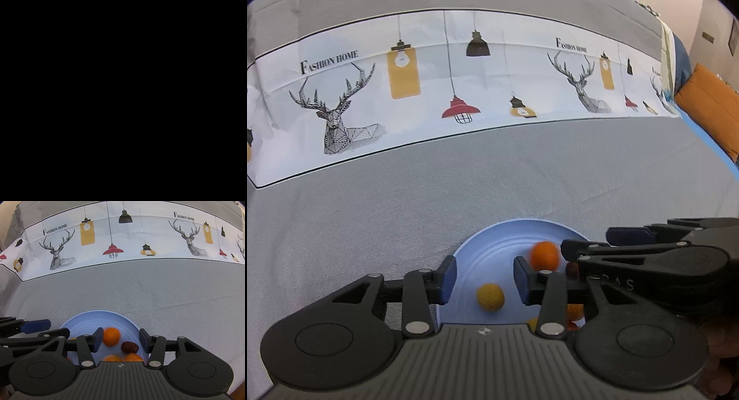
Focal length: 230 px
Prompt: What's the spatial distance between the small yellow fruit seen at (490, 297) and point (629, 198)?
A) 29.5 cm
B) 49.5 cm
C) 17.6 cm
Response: A

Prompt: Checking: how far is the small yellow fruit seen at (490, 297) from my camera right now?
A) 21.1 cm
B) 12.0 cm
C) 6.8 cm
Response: A

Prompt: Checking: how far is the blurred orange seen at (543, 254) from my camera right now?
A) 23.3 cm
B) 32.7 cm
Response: A

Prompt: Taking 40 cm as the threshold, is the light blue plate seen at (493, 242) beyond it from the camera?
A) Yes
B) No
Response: B

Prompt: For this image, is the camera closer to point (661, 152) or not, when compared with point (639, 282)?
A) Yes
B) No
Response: B

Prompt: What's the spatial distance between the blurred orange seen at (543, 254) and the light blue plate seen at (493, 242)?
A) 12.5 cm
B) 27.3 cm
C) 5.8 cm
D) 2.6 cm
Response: C

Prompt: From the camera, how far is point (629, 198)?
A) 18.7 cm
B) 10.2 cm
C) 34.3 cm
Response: C

